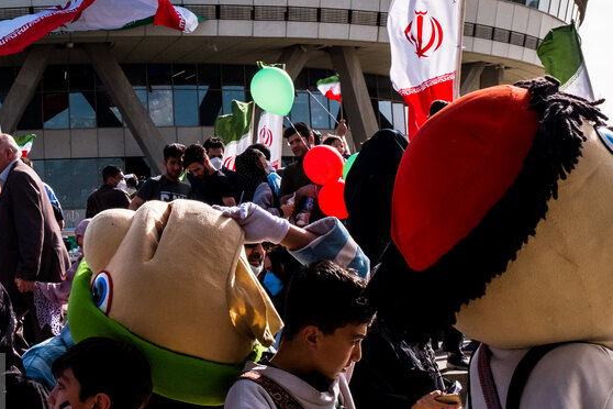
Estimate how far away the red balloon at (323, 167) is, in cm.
686.3
